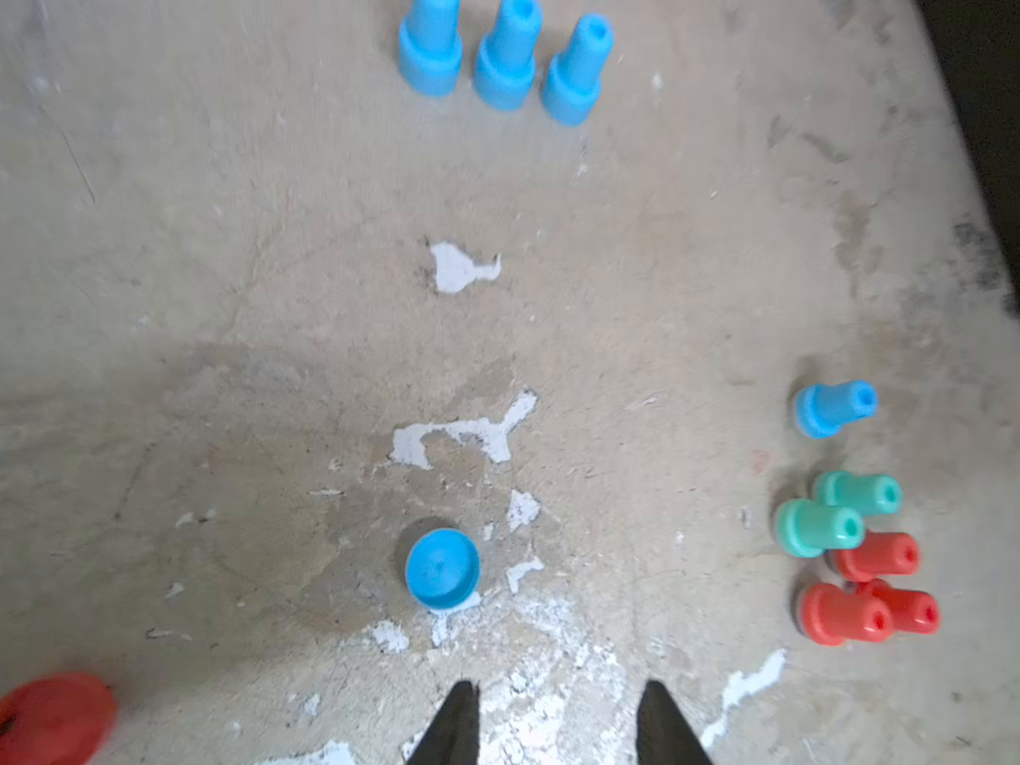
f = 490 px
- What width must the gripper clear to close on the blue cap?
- 26 millimeters
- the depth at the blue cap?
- 179 millimeters
